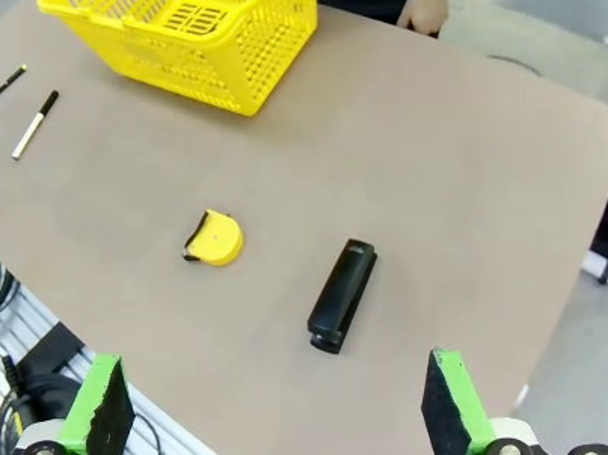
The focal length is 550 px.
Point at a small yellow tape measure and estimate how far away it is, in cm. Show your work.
Pixel: (216, 241)
Edge pixels: (205, 262), (228, 215)
Size in pixels = sqrt((228 - 205)**2 + (262 - 215)**2) = 52 px
Actual size ~ 6.1 cm
Distance = focal length * actual size / size in pixels = 550 * 6.1 / 52 = 64.5 cm
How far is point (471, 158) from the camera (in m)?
0.620
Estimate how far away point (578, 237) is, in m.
0.538
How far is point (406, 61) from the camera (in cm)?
71.5
